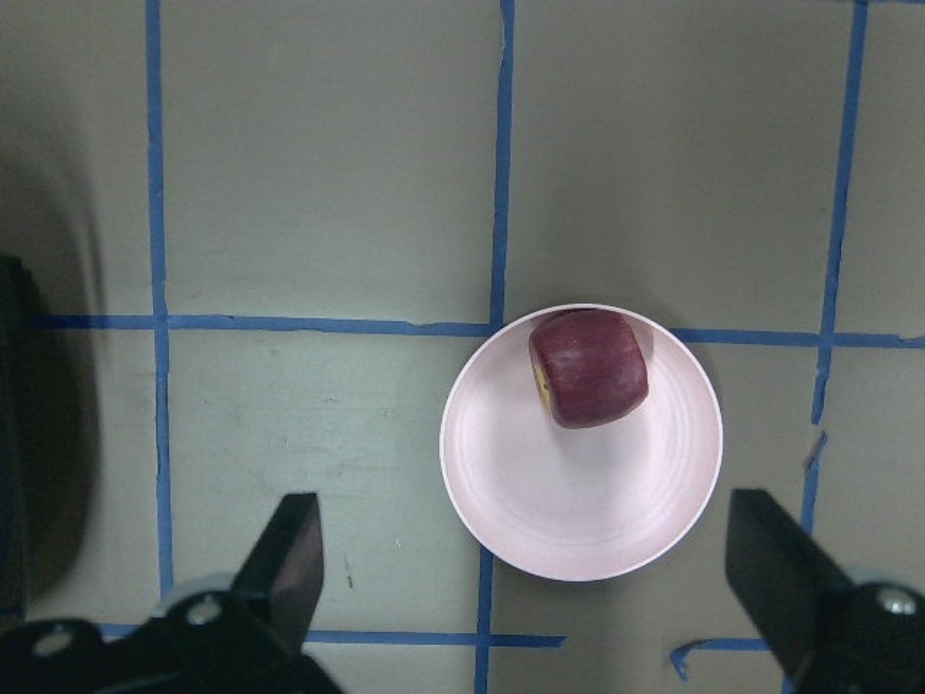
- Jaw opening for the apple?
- 6.7 centimeters
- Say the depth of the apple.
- 41.7 centimeters
